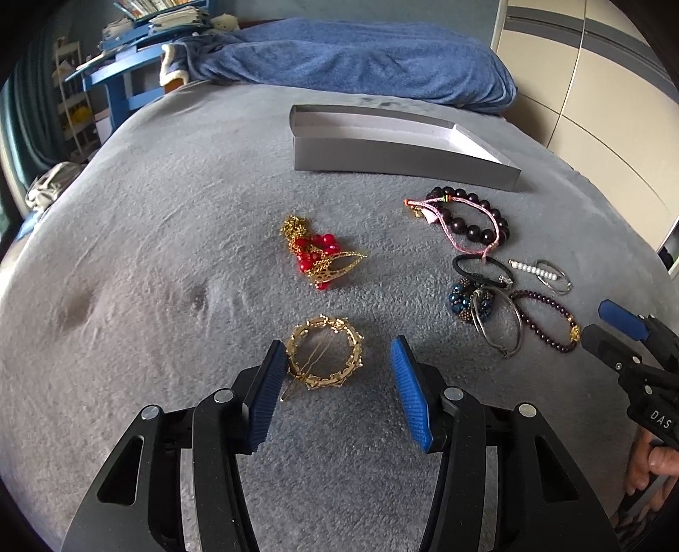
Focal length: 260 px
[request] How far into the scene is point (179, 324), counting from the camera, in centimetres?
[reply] 13.0 cm
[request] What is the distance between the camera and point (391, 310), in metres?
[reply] 0.150 m
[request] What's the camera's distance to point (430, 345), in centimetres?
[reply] 13.6 cm
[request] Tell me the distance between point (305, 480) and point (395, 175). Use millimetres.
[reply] 272 mm
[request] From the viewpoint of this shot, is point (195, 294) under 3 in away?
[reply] no
